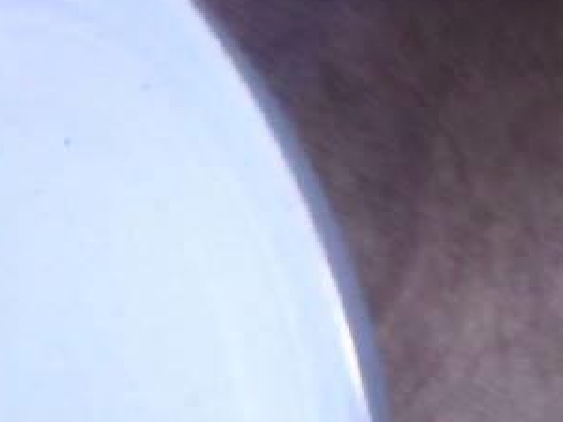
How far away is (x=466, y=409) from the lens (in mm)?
204

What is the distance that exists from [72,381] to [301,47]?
0.109m

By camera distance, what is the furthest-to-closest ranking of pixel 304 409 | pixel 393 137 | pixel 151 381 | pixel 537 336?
pixel 393 137
pixel 537 336
pixel 151 381
pixel 304 409

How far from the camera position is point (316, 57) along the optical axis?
9.14 inches

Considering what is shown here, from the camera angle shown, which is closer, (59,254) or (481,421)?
(59,254)

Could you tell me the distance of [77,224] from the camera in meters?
0.170

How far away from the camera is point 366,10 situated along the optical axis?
0.224 m

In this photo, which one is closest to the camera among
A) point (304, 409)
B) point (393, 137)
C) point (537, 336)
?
point (304, 409)

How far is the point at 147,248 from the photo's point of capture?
6.22 inches

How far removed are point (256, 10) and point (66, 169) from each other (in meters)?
0.094

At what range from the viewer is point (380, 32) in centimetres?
22.2

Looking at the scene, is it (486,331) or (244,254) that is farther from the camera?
(486,331)

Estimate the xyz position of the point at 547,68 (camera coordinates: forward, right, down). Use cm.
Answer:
(19.7, 6.2, -3.4)

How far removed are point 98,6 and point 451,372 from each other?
118mm

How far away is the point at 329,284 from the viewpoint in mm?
99

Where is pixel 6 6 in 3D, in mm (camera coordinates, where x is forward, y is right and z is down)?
(169, -50, -37)

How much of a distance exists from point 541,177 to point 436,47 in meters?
0.043

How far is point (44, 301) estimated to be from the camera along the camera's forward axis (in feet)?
0.592

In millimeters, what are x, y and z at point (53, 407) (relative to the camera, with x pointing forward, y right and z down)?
(182, -48, 42)

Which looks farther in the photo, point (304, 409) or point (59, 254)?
point (59, 254)

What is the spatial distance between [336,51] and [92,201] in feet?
0.295

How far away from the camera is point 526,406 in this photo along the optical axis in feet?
0.641

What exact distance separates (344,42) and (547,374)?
101mm
